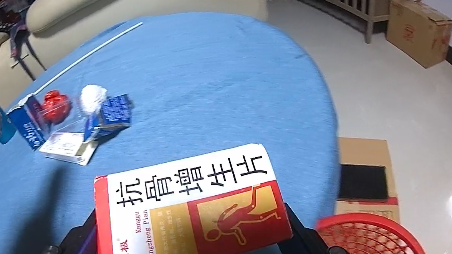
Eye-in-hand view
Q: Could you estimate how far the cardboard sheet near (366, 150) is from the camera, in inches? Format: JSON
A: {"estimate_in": 15}
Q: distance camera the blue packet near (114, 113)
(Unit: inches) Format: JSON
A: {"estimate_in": 13}
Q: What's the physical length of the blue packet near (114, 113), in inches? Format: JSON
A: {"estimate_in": 3}
